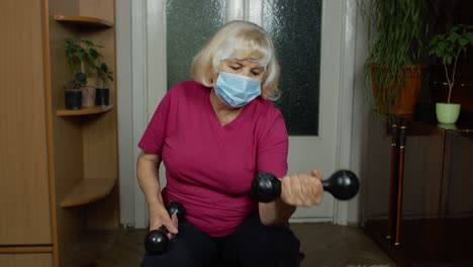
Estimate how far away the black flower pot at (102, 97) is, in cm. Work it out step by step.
Endpoints: (102, 87), (102, 106)
True span ≈ 9.5 cm
Apparent span = 106 - 87 = 19 px
Focal length ≈ 490 px
Depth = focal length · true span / apparent span = 490 · 9.5 / 19 = 245.0 cm
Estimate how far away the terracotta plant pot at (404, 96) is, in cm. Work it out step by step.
Endpoints: (370, 67), (424, 67)
True span ≈ 25.8 cm
Apparent span = 424 - 370 = 54 px
Depth = focal length · true span / apparent span = 490 · 25.8 / 54 = 234.1 cm
